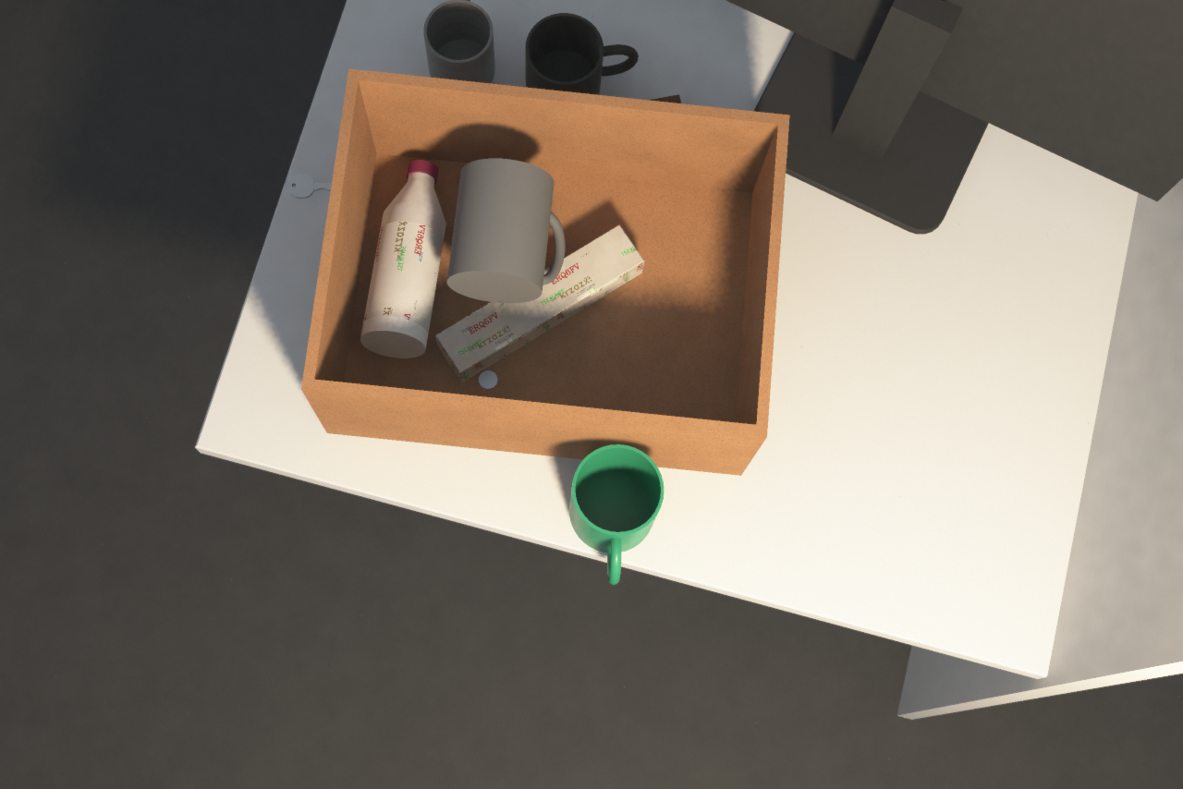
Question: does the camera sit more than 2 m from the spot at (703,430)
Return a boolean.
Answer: False

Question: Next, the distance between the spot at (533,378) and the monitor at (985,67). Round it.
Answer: About 0.5 m.

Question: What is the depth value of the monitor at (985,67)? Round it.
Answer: About 1.4 m.

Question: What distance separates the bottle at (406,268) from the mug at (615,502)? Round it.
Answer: About 0.3 m.

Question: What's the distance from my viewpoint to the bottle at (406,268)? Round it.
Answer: About 1.4 m.

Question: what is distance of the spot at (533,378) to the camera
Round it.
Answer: About 1.5 m.

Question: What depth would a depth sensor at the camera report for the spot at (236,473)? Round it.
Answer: About 2.1 m.

